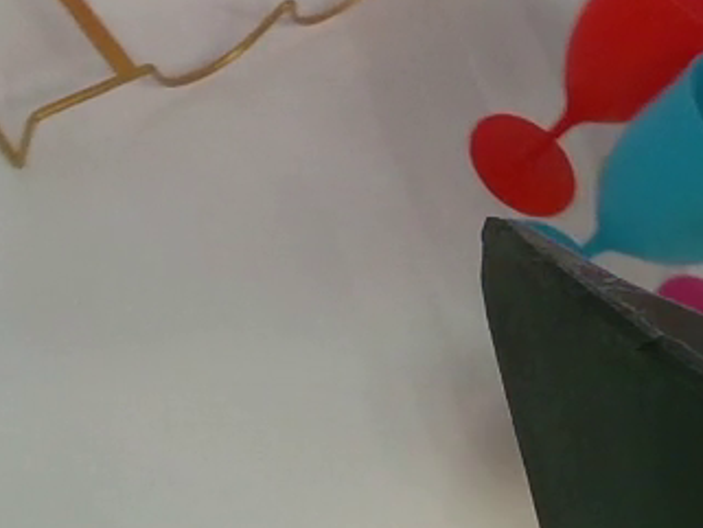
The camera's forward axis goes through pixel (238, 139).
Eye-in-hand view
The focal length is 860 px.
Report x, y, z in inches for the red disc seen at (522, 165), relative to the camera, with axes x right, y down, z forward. (6.9, 0.6, 20.8)
